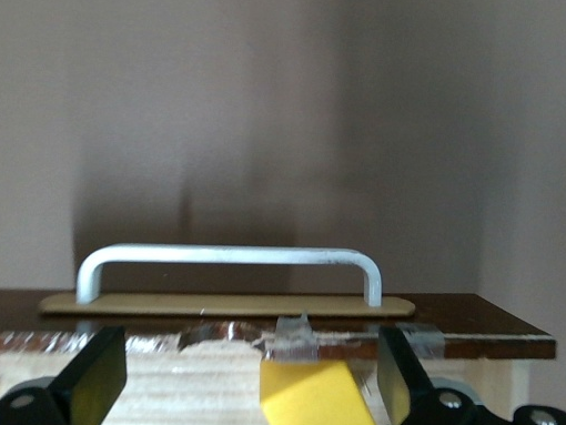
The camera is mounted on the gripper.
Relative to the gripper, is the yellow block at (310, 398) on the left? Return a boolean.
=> False
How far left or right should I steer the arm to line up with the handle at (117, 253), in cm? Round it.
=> 8 left
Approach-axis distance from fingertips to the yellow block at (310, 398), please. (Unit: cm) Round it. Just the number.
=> 6
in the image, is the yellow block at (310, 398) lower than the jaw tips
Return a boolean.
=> True
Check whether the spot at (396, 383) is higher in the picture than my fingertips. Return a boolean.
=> False
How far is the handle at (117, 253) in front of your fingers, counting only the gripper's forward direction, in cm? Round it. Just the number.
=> 8
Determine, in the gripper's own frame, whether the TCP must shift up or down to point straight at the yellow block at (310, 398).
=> down
